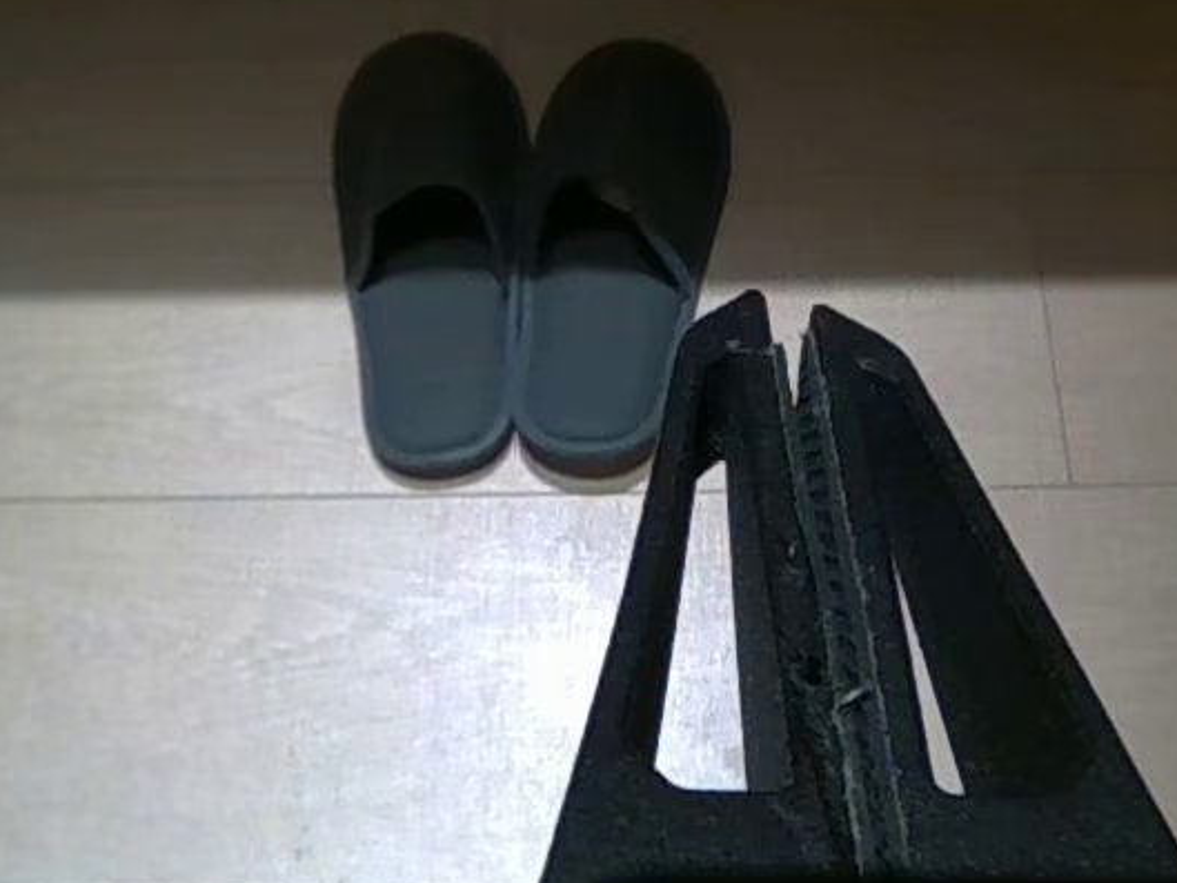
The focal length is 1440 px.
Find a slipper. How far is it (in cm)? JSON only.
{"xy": [430, 114], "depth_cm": 78.0}
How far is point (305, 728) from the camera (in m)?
0.686
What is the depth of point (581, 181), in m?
0.773
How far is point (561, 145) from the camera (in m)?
0.795
